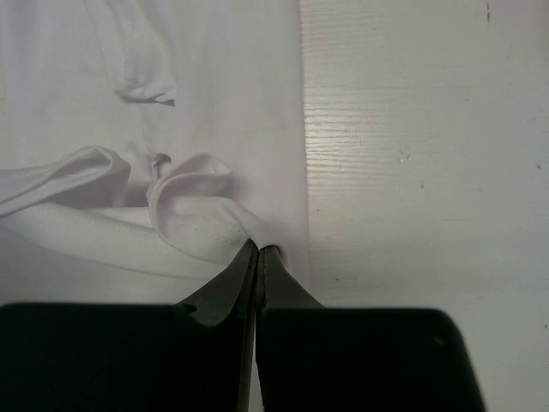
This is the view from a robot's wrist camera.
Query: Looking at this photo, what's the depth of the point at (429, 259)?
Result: Maybe 9.5 in.
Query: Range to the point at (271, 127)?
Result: 9.6 in.
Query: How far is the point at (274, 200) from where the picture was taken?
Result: It's roughly 9.6 in from the lens.
